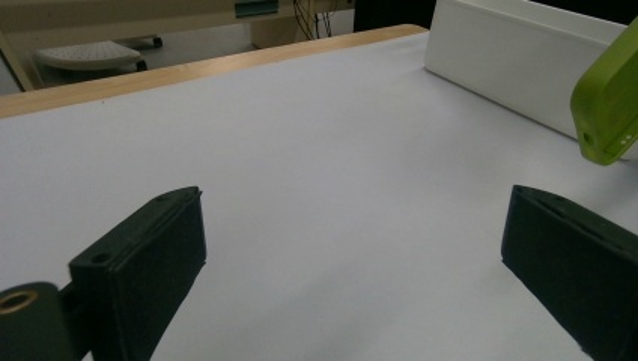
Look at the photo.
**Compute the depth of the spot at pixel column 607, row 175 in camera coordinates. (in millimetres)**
302 millimetres

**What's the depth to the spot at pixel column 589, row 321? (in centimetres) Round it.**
7 centimetres

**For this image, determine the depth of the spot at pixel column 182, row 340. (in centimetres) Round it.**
17 centimetres

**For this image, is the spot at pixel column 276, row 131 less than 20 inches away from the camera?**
yes

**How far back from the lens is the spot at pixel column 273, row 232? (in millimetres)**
224 millimetres

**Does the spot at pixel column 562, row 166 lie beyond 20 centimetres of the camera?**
yes

